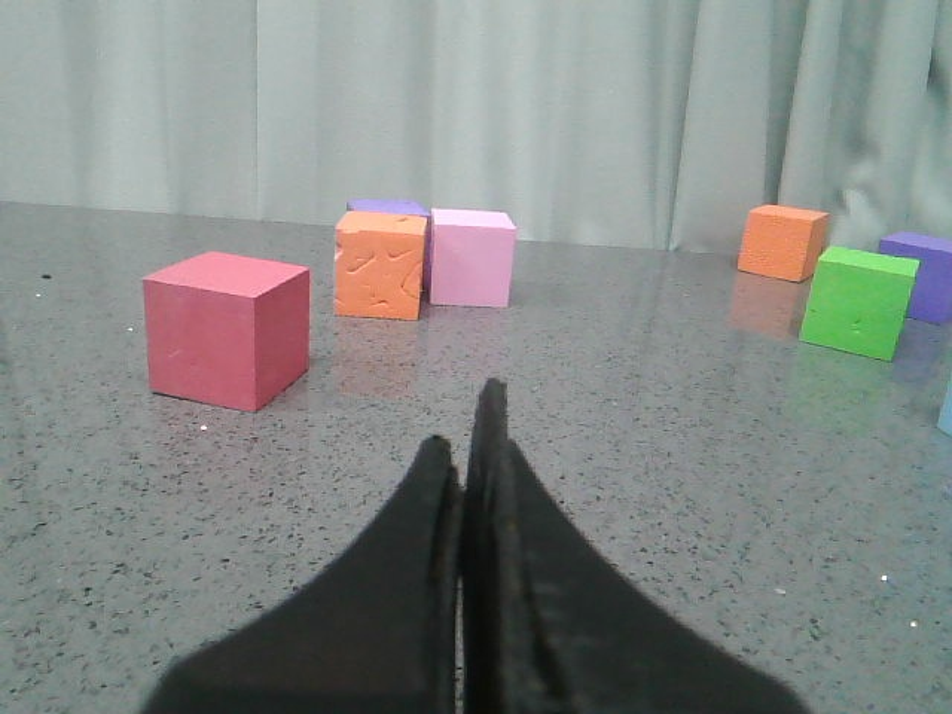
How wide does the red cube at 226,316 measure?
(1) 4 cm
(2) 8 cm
2
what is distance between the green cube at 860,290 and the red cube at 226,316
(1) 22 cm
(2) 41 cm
2
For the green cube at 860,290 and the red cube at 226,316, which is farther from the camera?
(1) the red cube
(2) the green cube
2
